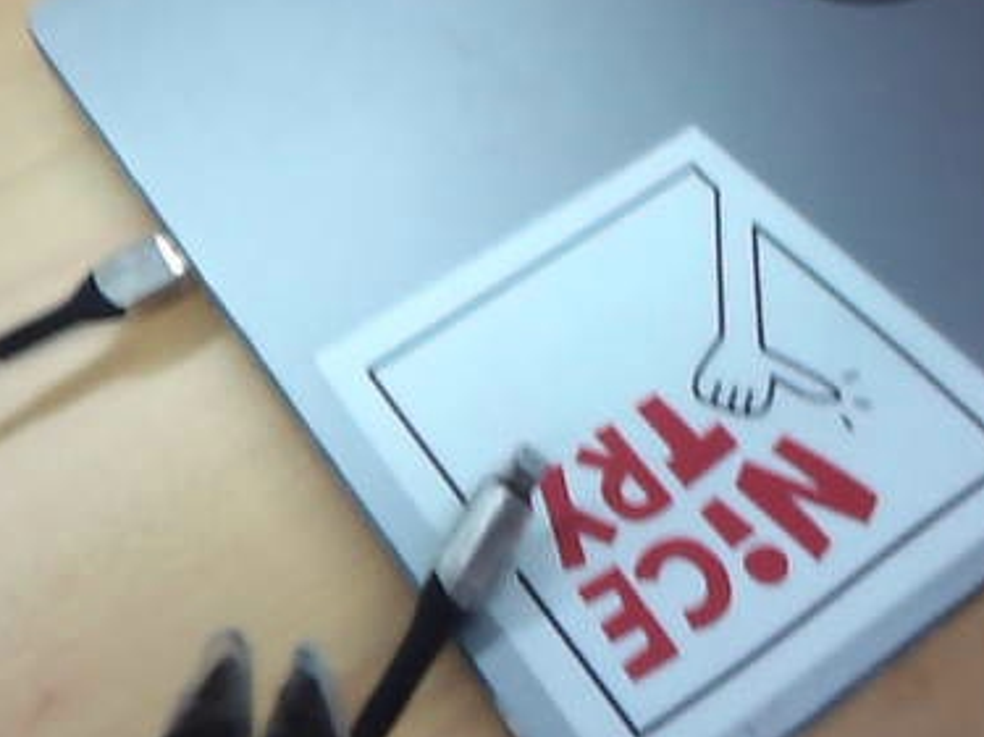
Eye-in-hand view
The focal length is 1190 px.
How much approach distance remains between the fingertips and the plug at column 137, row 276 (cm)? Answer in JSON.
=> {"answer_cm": 14.6}
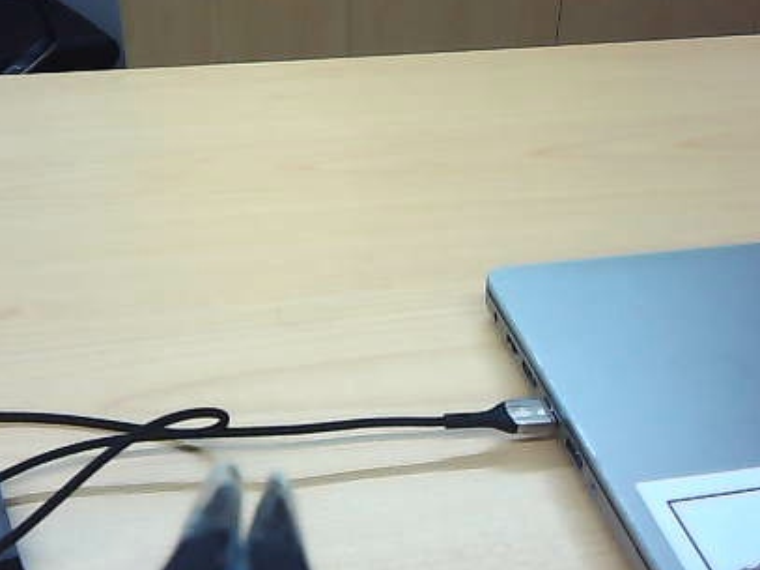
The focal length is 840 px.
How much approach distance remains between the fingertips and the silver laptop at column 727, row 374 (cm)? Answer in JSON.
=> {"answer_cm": 18.6}
